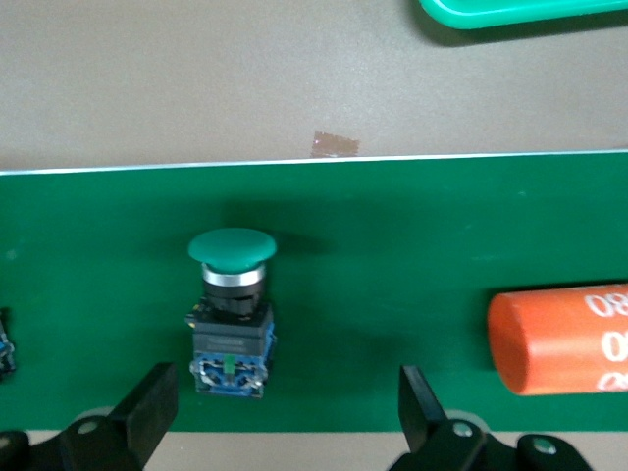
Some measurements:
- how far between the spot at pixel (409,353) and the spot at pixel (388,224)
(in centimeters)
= 7.0
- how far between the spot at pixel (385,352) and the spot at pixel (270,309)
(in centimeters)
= 6.5
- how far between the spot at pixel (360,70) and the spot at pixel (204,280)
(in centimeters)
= 15.7
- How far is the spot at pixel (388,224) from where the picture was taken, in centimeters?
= 18.4
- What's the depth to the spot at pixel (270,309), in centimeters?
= 18.8
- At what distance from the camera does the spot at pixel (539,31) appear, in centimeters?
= 22.2
